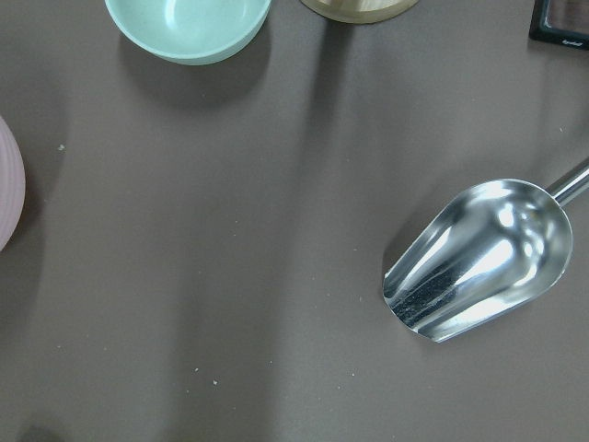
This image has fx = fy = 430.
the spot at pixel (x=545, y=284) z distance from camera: 32.9 centimetres
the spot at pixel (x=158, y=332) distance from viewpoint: 36.9 centimetres
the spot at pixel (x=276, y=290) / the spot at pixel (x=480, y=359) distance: 18.2 centimetres
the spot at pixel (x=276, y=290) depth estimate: 36.7 centimetres
